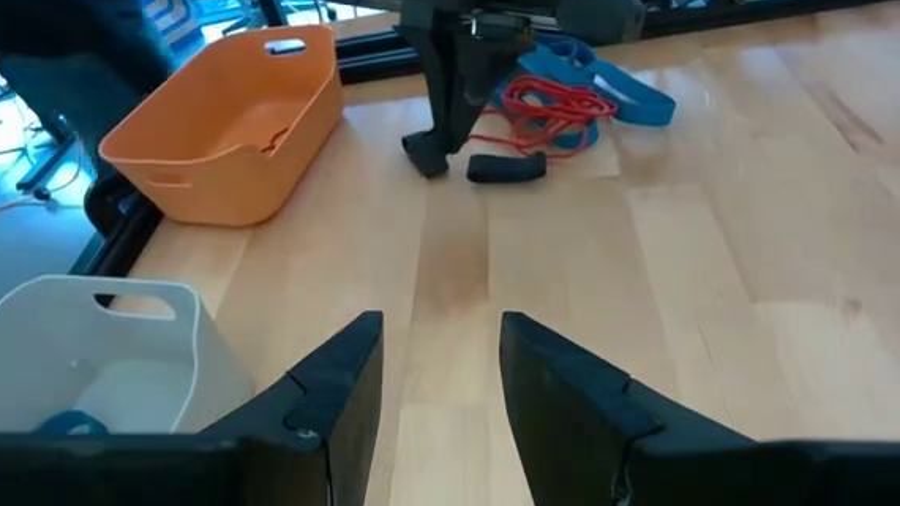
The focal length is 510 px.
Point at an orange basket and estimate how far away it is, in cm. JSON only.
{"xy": [273, 101], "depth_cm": 53.2}
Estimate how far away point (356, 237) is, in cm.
37.2
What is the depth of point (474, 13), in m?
0.281
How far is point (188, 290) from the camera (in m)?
0.258
